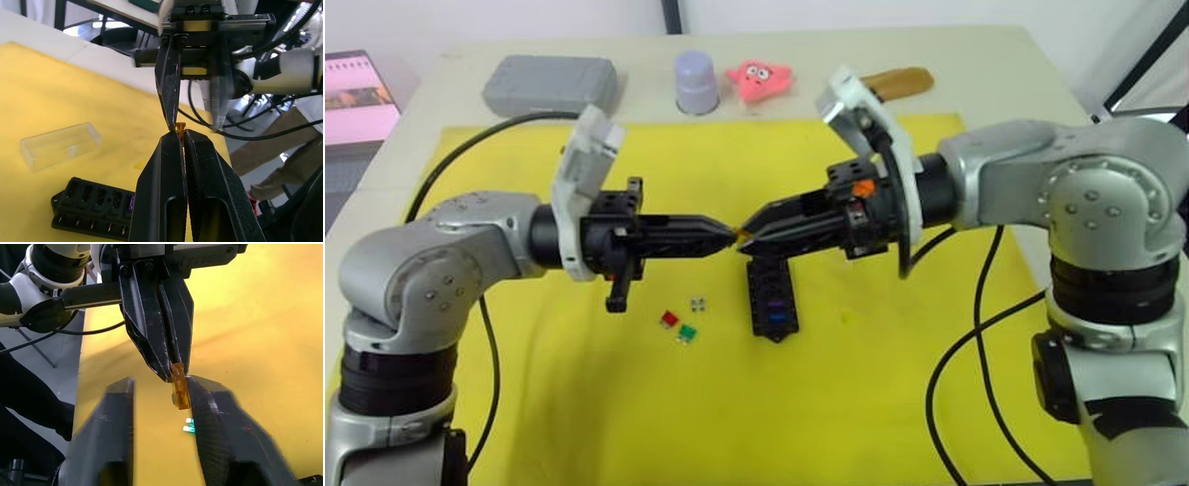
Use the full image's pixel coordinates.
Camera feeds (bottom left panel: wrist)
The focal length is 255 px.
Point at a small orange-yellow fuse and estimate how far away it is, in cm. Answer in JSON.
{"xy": [179, 386], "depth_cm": 10.2}
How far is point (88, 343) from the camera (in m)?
0.456
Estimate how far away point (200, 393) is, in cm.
8.1
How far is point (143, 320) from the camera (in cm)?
12.3
